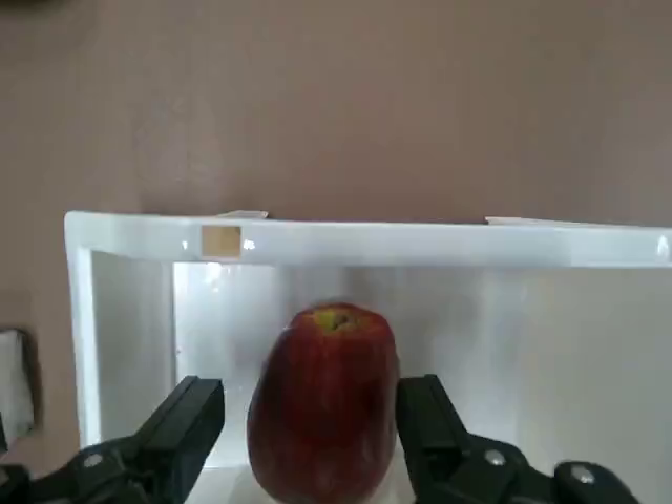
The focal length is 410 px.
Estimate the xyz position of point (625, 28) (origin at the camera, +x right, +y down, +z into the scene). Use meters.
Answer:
(0.157, -0.125, 0.221)

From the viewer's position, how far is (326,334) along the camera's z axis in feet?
0.537

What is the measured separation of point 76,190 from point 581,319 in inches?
9.96

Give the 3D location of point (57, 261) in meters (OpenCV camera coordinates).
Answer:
(-0.140, 0.003, 0.199)

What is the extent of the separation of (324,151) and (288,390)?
0.118 metres

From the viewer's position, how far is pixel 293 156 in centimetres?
20.7

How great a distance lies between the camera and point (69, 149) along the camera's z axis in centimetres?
19.4

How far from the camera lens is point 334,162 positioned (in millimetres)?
210

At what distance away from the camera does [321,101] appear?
0.675ft

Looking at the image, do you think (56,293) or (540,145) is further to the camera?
(540,145)

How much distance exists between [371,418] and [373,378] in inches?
0.60

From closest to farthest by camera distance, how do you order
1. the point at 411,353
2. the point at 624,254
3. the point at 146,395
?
1. the point at 624,254
2. the point at 146,395
3. the point at 411,353

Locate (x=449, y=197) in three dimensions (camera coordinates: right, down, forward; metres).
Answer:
(0.060, -0.032, 0.220)

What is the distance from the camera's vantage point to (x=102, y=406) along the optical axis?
15.2 centimetres

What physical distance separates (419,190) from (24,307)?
0.209 m

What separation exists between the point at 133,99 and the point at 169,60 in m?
0.026

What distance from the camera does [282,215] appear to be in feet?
0.689

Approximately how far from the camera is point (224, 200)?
0.675ft

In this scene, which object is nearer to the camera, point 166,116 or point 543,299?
point 166,116

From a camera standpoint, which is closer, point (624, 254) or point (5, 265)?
point (624, 254)

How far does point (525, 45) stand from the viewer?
0.215 m

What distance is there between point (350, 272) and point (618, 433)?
140 millimetres

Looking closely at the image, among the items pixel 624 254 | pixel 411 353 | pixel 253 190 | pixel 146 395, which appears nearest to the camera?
pixel 624 254
